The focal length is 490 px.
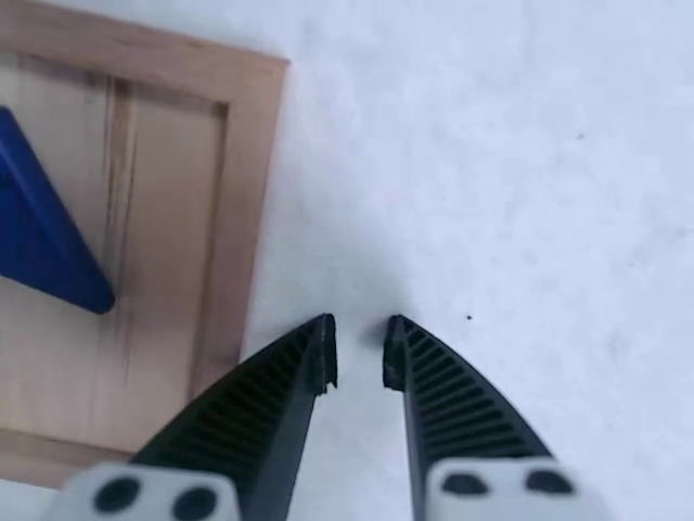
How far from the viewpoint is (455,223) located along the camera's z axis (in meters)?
0.13

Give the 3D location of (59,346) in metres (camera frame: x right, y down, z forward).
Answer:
(-0.088, 0.025, 0.143)

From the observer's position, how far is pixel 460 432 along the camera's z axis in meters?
0.09

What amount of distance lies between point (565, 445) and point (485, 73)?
118mm

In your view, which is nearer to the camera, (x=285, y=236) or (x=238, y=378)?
(x=238, y=378)

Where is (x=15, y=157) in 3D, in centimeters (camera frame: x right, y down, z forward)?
(-8.2, -2.5, 11.6)

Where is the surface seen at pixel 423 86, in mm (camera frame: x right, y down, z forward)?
(15, -41, 115)

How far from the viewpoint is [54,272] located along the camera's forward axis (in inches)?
5.04

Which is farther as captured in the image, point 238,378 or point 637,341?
point 637,341

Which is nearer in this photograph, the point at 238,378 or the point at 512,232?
the point at 238,378

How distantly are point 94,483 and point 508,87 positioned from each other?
11.3cm

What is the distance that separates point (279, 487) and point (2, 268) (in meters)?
0.09

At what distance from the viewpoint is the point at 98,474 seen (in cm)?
7.5

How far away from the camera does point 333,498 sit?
0.561ft

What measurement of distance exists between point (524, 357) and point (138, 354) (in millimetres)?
113

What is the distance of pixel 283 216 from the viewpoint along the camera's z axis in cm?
12.9

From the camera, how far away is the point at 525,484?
0.07m

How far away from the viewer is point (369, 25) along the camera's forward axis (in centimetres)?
11.0

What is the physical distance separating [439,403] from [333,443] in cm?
7.8

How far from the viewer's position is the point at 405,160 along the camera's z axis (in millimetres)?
122
